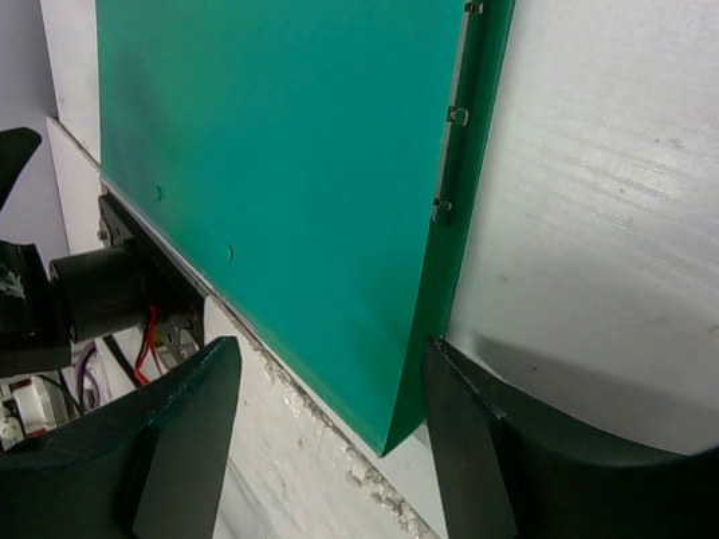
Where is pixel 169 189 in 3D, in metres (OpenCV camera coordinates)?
(-0.105, -0.044, 0.287)

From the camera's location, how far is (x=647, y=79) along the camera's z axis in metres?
0.105

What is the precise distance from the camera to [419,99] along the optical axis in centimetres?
13.7

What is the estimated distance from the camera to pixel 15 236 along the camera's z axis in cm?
58.3

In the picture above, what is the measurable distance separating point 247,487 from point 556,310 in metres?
0.275

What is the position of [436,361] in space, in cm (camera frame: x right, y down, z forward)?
(1.8, 2.2, 12.7)

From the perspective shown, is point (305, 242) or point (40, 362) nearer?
point (305, 242)

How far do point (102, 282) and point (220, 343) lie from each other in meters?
0.254

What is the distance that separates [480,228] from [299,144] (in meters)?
0.072

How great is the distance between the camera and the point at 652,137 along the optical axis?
0.107 meters

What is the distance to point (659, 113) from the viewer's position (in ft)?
0.345

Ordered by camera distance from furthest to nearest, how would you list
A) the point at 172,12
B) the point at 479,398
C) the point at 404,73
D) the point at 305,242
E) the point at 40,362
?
the point at 40,362 > the point at 172,12 > the point at 305,242 > the point at 404,73 > the point at 479,398

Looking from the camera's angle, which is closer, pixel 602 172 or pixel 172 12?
pixel 602 172

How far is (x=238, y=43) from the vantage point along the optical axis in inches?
7.89

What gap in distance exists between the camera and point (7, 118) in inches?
20.63

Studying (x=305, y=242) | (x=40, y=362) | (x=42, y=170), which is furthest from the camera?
(x=42, y=170)

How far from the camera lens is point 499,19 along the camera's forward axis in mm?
124

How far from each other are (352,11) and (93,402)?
2.590 ft

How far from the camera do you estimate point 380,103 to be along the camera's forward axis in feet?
0.488

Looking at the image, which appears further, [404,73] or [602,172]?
[404,73]

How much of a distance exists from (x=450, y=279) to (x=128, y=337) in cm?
40.2

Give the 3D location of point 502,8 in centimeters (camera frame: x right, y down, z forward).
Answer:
(3.3, -6.0, 12.3)
